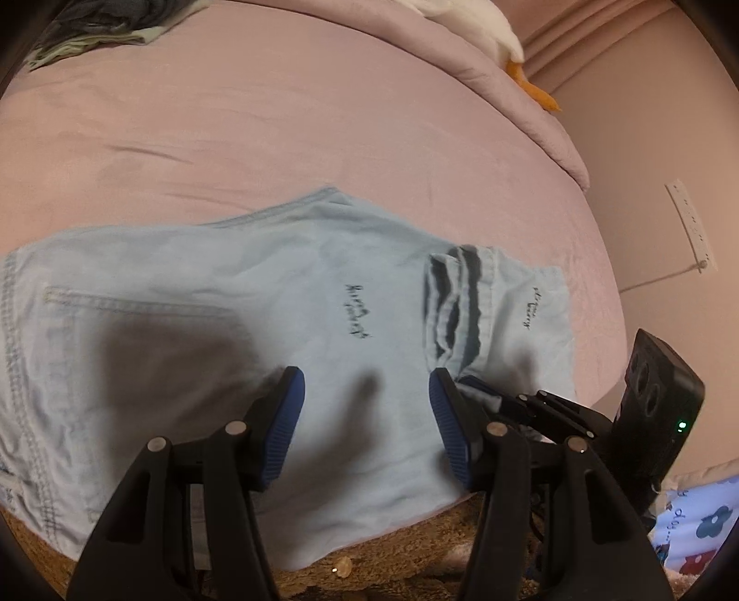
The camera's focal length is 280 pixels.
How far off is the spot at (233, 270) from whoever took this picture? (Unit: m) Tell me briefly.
0.13 m, roughly.

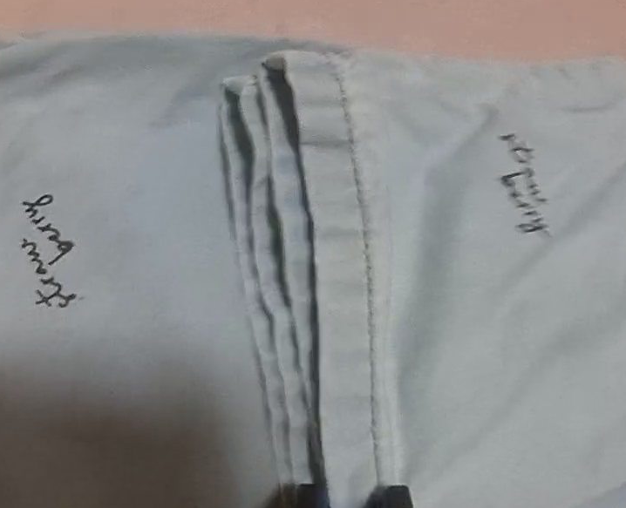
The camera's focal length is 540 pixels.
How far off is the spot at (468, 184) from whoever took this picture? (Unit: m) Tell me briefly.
0.16 m, roughly.

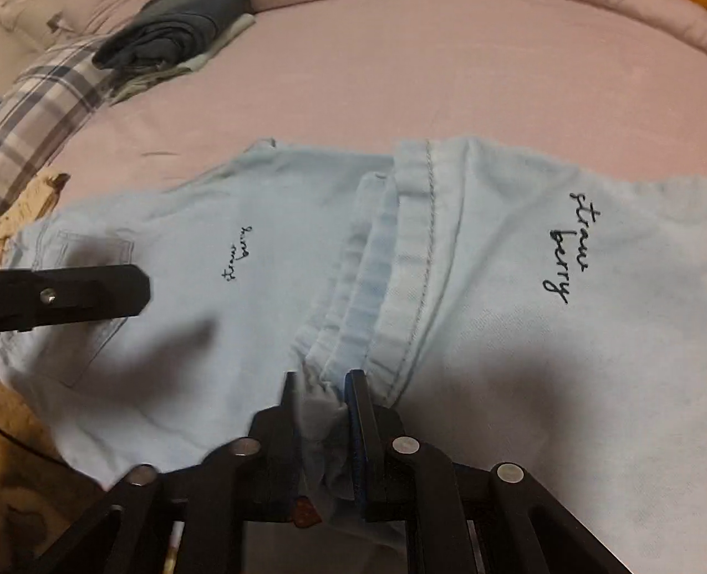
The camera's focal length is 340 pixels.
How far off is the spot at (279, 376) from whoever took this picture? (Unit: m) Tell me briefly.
0.14 m, roughly.

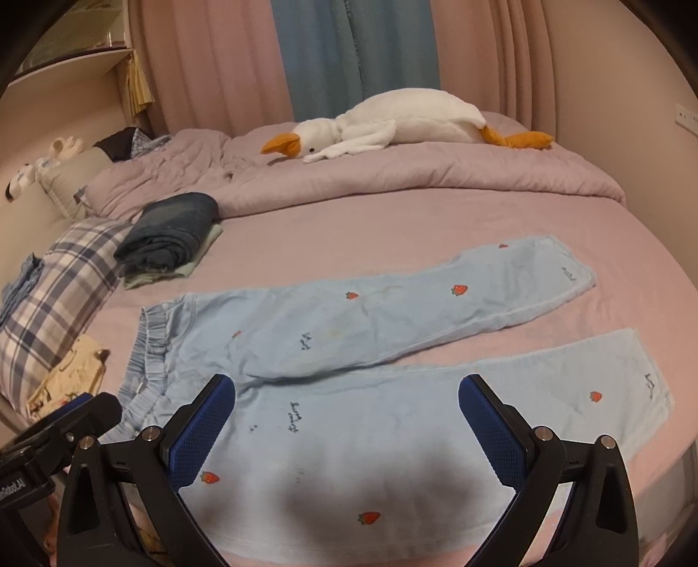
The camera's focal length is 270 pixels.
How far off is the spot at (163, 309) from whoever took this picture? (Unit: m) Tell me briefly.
0.33 m, roughly.

